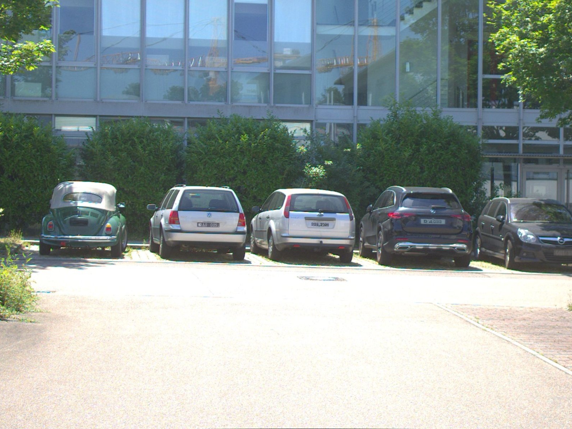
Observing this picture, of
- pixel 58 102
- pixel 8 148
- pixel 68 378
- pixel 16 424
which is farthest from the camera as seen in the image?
pixel 58 102

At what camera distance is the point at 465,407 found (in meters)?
8.74

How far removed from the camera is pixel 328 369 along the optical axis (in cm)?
1037

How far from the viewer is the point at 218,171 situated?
30.1 m

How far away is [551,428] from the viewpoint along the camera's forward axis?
8.00 meters

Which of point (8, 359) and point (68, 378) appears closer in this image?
point (68, 378)

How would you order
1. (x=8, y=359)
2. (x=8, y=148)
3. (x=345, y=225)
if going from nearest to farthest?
(x=8, y=359)
(x=345, y=225)
(x=8, y=148)

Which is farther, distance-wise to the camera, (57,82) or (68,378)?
(57,82)

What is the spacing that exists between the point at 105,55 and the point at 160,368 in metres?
24.4

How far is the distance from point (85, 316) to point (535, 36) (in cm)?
1666

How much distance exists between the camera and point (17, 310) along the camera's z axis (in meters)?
13.7

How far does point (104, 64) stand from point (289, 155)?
261 inches

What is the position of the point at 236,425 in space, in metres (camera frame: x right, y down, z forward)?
(-0.32, 1.35, 7.90)

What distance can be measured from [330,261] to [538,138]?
1456 centimetres

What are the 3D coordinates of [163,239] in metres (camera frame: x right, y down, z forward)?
(-2.70, 0.55, 27.05)

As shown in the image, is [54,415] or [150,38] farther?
[150,38]

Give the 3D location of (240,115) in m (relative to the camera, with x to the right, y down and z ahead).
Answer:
(-1.27, -2.75, 34.13)

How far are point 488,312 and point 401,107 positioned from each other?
19504mm

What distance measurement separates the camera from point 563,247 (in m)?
24.5

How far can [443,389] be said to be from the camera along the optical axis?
951 centimetres

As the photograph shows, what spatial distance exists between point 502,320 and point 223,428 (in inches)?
305

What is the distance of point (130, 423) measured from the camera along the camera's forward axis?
7.97m

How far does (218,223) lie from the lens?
2403 centimetres
